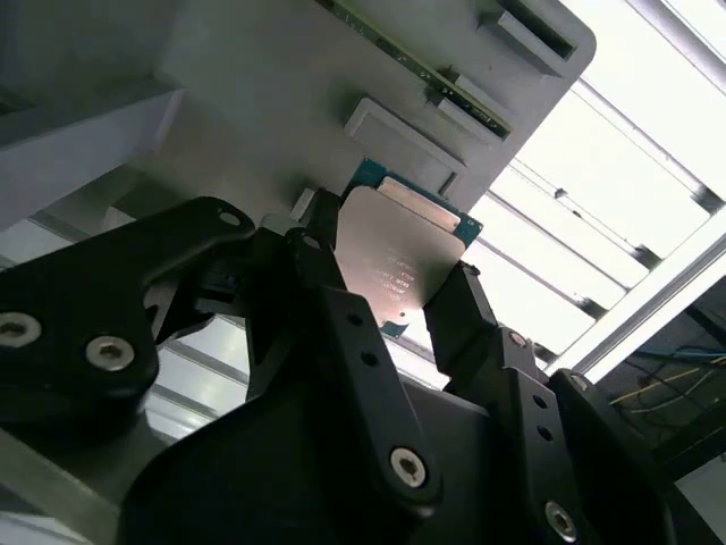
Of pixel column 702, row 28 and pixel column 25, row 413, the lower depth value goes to pixel column 25, row 413.
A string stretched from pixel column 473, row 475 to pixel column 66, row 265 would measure 7 cm.
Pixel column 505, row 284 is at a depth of 25 cm.
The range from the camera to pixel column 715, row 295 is 120 cm.
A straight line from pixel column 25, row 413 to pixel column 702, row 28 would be 26 cm long.
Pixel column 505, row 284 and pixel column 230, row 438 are 21 cm apart.
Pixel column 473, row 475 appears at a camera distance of 7 cm.
